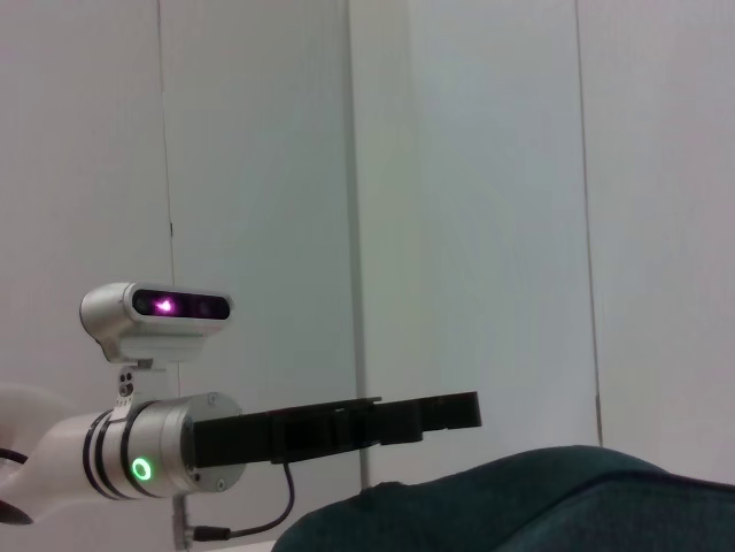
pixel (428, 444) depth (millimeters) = 1027
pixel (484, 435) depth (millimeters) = 866
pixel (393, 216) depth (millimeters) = 1089
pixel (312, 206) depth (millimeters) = 1254
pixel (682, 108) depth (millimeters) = 538
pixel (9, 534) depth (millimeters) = 1230
